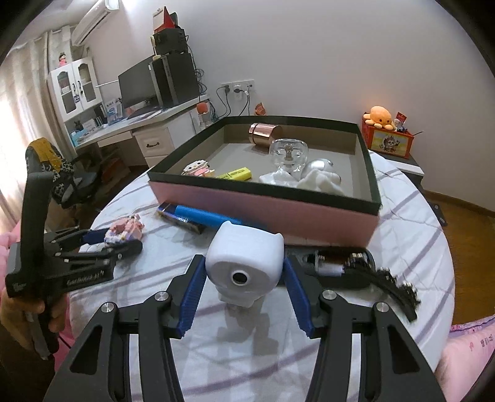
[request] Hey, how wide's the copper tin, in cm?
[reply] 5.8 centimetres.
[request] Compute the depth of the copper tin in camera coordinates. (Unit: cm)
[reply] 31.1 centimetres.
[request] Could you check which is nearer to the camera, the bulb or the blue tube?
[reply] The bulb.
